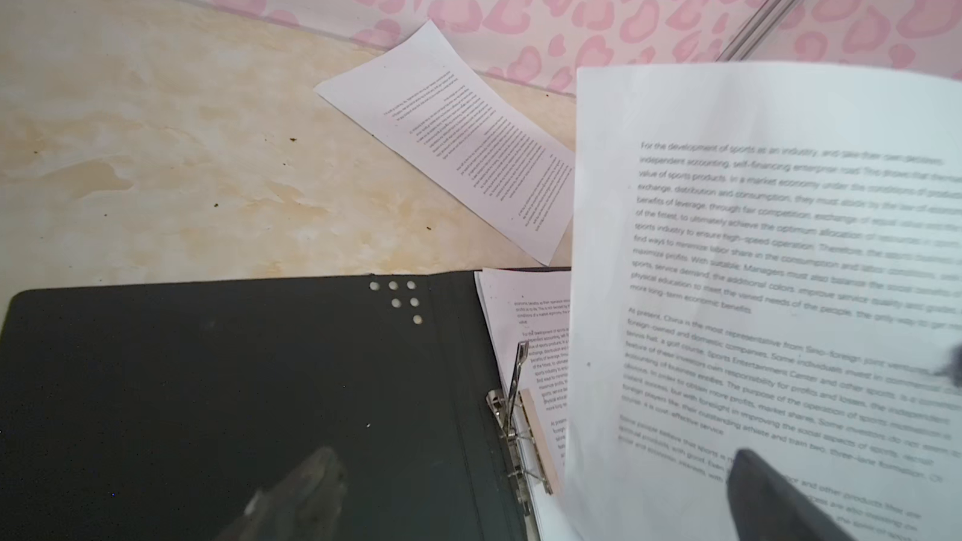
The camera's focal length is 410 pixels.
**Question:** How far should the hand move laterally to line up with the folder located at (162, 396)?
1) left: 20.4 centimeters
2) right: 20.4 centimeters
**Answer:** 1

**Question:** What's the distance from my viewpoint to the folder located at (162, 396)?
1) 22.6 centimeters
2) 76.3 centimeters
3) 41.5 centimeters
4) 139.9 centimeters
**Answer:** 1

